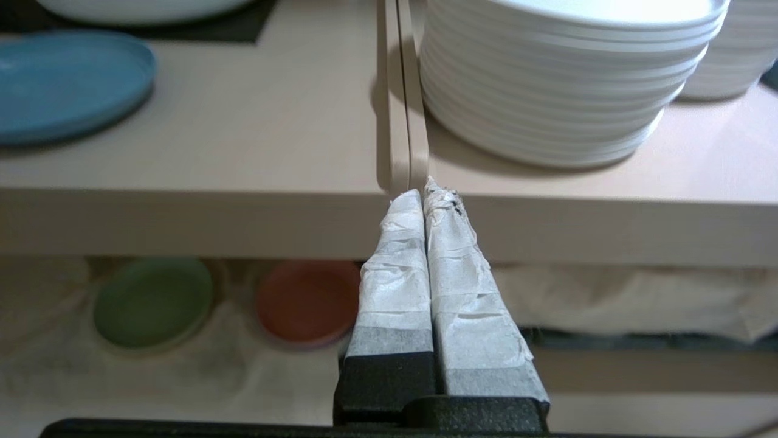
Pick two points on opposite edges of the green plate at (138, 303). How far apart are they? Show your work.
Real size ≈ 19.8 cm
Endpoints: (95, 303), (211, 303)
Apparent size = 211 - 95 = 116 px
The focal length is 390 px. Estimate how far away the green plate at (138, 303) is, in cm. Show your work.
Depth = focal length · real size / apparent size = 390 · 19.8 / 116 = 66.6 cm
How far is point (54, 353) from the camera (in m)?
0.634
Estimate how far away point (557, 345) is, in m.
0.755
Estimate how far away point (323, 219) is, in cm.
32.2
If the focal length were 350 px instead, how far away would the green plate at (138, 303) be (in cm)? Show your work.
Depth = focal length · real size / apparent size = 350 · 19.8 / 116 = 59.7 cm
